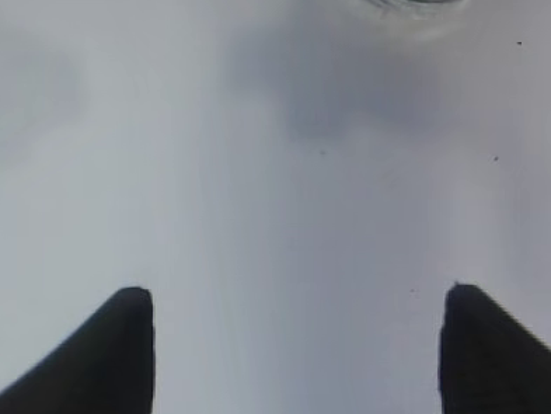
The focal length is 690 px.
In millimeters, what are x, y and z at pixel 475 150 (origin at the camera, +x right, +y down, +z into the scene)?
(87, -24, 296)

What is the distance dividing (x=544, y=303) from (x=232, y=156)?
152 millimetres

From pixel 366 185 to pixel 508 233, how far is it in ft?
0.221

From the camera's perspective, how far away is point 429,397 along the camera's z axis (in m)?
0.301

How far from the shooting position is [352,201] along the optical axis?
28.9cm

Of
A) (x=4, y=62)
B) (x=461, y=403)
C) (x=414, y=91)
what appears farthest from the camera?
(x=414, y=91)

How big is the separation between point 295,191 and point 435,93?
7.4cm

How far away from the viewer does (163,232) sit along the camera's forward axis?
27.7 centimetres

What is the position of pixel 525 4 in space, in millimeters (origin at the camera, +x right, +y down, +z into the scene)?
(109, -88, 294)

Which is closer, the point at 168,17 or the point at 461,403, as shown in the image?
the point at 461,403

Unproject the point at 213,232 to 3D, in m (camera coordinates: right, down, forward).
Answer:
(-0.025, 0.010, 0.280)

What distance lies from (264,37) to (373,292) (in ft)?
0.380

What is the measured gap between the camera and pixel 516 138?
0.299 metres

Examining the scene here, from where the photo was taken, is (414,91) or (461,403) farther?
(414,91)

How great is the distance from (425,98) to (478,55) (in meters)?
0.031

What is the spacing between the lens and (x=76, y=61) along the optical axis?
26.6 cm

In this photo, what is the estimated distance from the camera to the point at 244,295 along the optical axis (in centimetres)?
28.4

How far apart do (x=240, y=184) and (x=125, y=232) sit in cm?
4.9

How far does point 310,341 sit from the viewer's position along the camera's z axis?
29.0cm

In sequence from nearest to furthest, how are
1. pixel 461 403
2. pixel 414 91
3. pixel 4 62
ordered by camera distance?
1. pixel 461 403
2. pixel 4 62
3. pixel 414 91

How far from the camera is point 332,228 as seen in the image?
288 millimetres

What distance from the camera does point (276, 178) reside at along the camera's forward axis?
282 millimetres

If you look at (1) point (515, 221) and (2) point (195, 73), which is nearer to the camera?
(2) point (195, 73)
